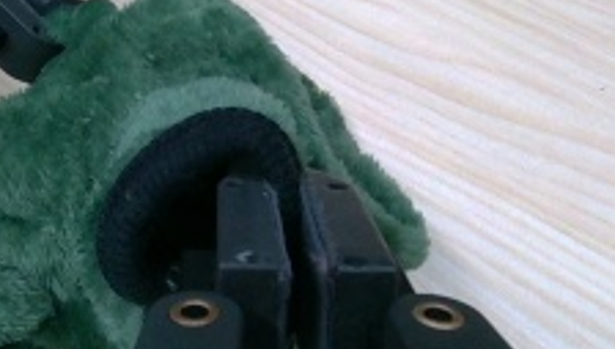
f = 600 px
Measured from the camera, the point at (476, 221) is 8.3 in away.
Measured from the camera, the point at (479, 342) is 2.6 in away.
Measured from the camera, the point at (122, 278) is 3.6 in away.
